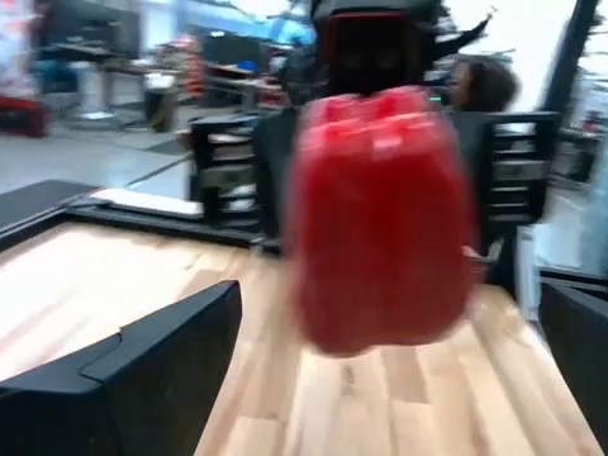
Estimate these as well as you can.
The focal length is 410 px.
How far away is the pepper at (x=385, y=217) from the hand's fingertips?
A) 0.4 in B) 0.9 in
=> B)
